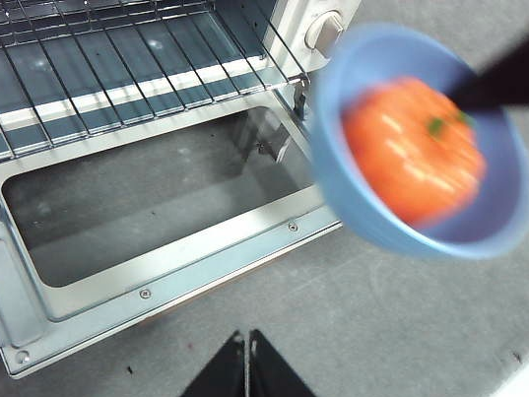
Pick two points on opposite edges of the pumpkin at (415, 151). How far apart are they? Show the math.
Real size ≈ 8.4 cm
Opposite edges: (384, 83), (446, 216)
Apparent size = sqrt((446 - 384)^2 + (216 - 83)^2) = 147 px
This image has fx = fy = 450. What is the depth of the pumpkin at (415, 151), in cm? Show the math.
Depth = focal length * real size / apparent size = 450 * 8.4 / 147 = 25.7 cm
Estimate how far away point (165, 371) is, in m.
0.306
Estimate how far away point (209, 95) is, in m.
0.378
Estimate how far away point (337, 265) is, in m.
0.384
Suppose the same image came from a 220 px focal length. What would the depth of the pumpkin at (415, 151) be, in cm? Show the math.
Depth = focal length * real size / apparent size = 220 * 8.4 / 147 = 12.6 cm
